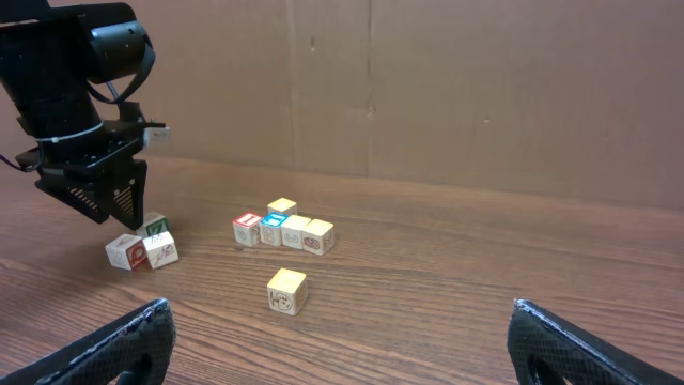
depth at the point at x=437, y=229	481 mm.
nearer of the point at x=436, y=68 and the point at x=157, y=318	The point at x=157, y=318.
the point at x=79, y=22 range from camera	300 mm.
